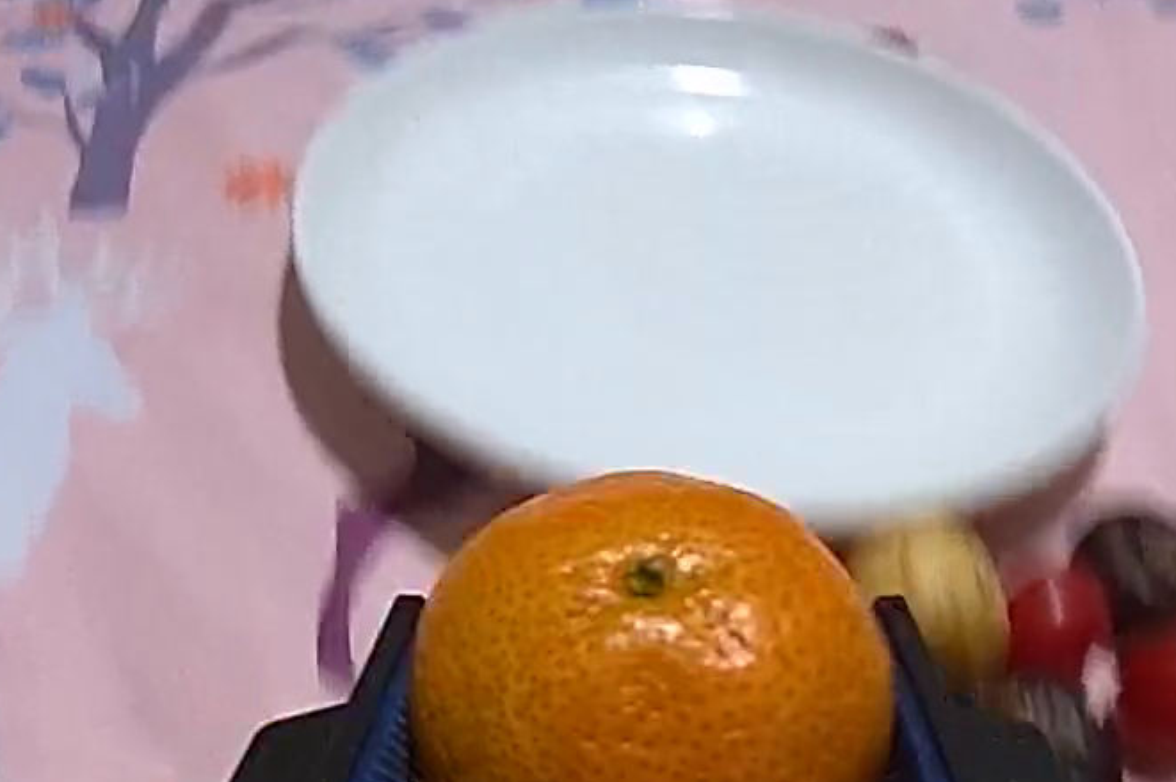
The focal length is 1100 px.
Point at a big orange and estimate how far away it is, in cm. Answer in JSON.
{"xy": [646, 665], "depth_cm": 8.9}
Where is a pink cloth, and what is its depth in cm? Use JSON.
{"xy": [43, 530], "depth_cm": 24.5}
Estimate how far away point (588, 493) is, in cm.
10.5
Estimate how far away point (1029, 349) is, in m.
0.321
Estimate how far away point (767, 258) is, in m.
0.350
